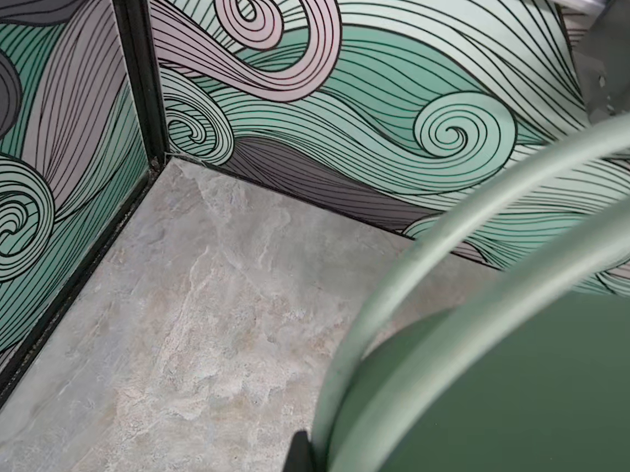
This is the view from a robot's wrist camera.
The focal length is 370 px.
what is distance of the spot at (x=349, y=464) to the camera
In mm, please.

Around 65 mm.

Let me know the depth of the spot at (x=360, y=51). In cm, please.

Around 45.9 cm.

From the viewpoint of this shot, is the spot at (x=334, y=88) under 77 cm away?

Yes.

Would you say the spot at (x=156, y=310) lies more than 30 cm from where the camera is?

Yes.

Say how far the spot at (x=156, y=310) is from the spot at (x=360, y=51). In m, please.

Around 0.404 m.

